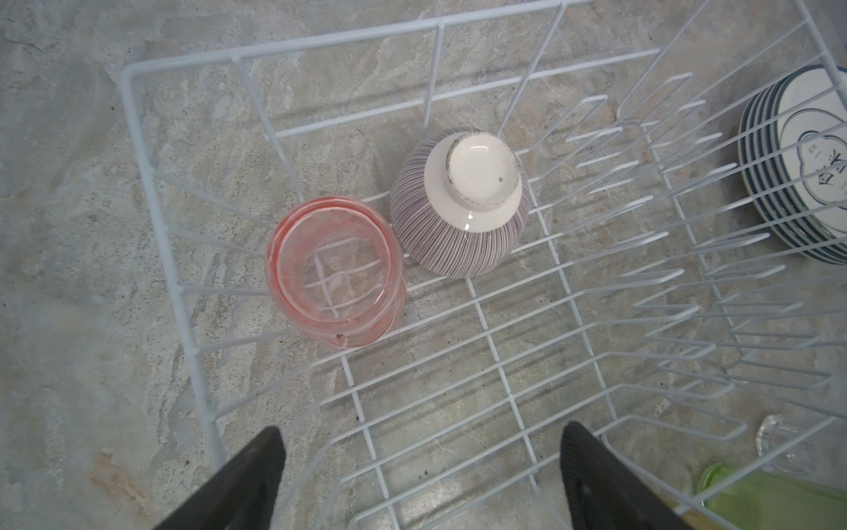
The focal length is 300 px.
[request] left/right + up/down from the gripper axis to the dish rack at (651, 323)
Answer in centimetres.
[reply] Right 23.1 cm; down 8.3 cm
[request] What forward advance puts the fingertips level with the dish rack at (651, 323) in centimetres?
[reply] 17.3 cm
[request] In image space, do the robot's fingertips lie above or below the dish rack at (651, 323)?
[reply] Below
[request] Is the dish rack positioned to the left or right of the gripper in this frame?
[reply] Right
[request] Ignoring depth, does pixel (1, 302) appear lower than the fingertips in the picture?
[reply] No
